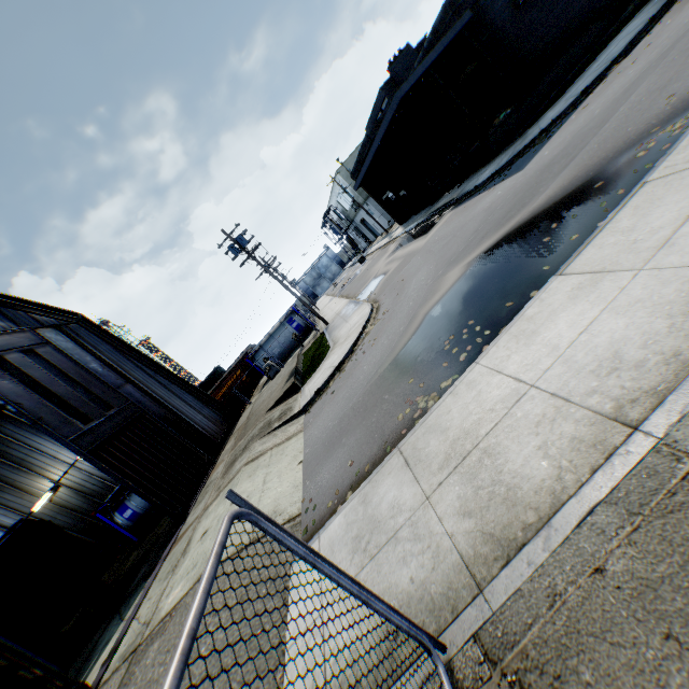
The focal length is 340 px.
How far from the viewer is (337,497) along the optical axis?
21.2 ft

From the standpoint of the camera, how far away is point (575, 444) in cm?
316

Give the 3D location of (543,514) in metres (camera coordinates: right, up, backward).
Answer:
(1.70, -1.45, -2.95)

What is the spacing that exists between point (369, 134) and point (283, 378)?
1914 cm

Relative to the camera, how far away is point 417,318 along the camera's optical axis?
10266 mm

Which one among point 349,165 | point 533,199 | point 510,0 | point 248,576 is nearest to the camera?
point 248,576

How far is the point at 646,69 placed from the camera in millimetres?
9508

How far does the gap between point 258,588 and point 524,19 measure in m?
26.9

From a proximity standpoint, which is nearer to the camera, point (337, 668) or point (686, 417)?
point (686, 417)

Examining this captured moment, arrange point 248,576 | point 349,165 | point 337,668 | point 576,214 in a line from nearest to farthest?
1. point 337,668
2. point 248,576
3. point 576,214
4. point 349,165

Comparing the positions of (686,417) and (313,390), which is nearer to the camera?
(686,417)

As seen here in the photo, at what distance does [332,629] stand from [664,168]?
772cm

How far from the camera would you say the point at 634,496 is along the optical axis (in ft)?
8.22

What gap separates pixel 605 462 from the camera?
283cm

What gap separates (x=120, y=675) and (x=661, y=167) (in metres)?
13.3

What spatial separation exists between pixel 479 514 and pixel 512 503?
374 millimetres

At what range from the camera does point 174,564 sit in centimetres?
966

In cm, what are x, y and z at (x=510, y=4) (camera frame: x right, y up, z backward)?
(868, 1772, -1797)

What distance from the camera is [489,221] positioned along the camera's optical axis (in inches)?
448

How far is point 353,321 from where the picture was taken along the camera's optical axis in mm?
17625

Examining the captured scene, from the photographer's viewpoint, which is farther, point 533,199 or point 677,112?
point 533,199

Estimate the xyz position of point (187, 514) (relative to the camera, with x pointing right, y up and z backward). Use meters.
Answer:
(-6.03, -6.53, -13.27)

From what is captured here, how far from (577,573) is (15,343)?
1938 centimetres
